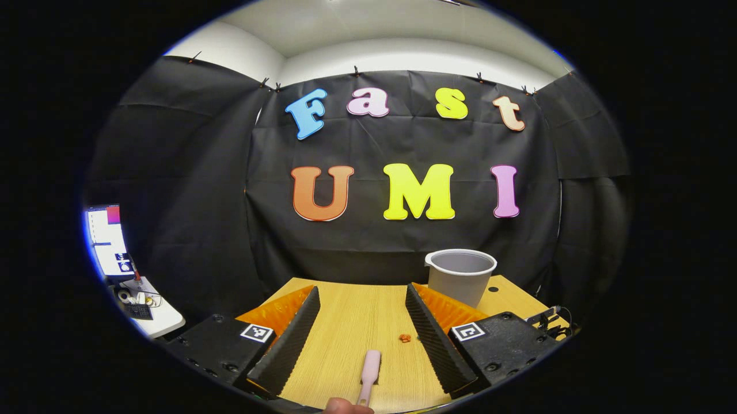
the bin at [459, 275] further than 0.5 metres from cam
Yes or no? No
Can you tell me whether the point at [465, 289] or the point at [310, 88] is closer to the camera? Pretty sure it's the point at [465, 289].
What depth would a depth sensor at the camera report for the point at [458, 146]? Estimated at 0.811 metres.
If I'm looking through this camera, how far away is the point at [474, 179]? I'd say 0.790 metres.
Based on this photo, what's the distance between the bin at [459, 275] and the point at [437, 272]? Estimated: 0.069 metres.
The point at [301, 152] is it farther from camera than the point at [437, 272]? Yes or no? Yes
